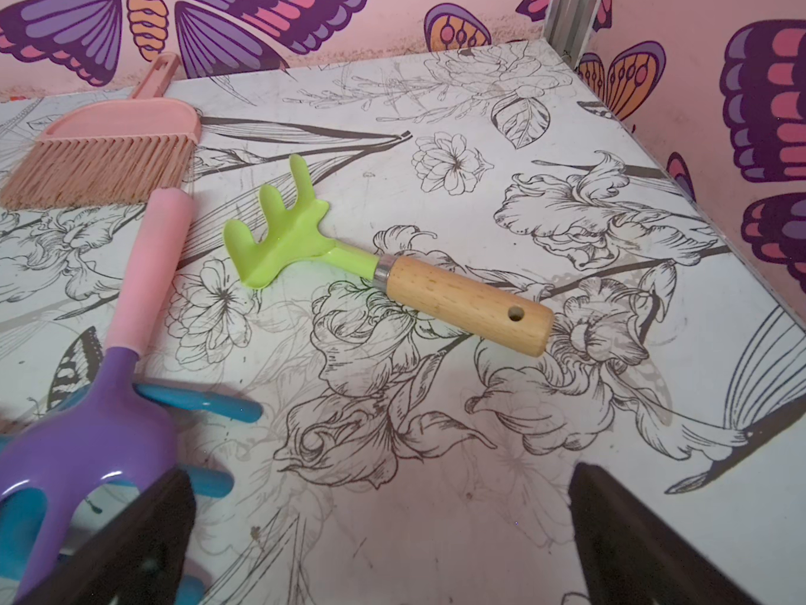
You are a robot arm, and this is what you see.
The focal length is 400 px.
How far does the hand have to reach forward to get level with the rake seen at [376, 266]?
About 5.0 in

